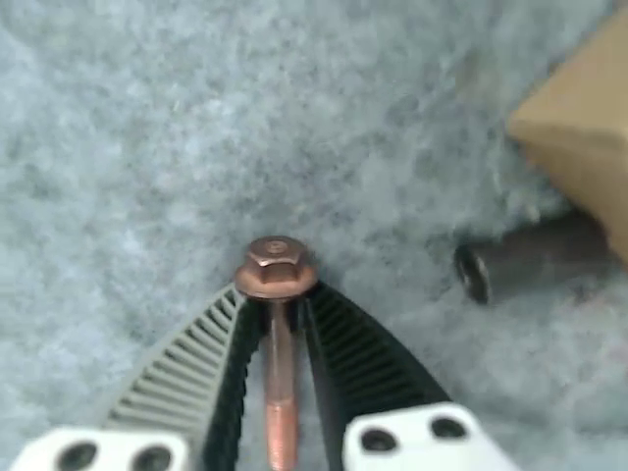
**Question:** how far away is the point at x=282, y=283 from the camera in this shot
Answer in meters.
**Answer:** Roughly 0.108 m.

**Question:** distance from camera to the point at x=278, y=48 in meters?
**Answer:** Roughly 0.101 m.

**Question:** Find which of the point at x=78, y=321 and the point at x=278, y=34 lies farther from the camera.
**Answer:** The point at x=78, y=321.

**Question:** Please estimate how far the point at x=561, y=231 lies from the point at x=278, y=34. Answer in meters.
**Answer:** Roughly 0.082 m.

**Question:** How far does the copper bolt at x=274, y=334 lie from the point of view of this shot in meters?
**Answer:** Roughly 0.117 m.

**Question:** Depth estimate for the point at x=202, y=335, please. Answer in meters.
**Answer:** Roughly 0.100 m.

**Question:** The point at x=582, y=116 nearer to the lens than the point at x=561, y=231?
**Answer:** Yes.

